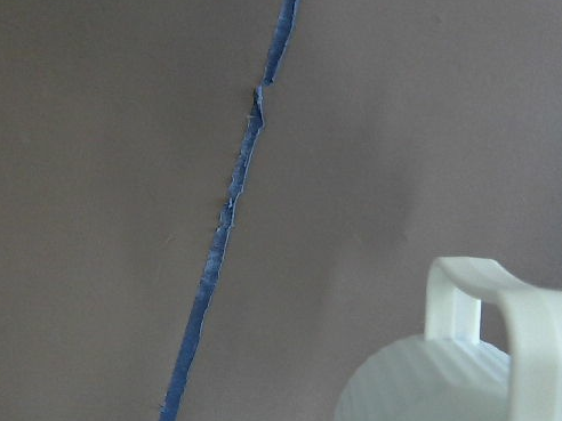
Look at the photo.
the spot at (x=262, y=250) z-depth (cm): 31.5
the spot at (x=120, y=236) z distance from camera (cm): 30.5
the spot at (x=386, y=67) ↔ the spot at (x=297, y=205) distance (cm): 9.2
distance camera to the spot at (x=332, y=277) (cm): 32.3
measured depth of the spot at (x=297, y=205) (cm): 31.0
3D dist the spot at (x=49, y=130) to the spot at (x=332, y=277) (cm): 17.8
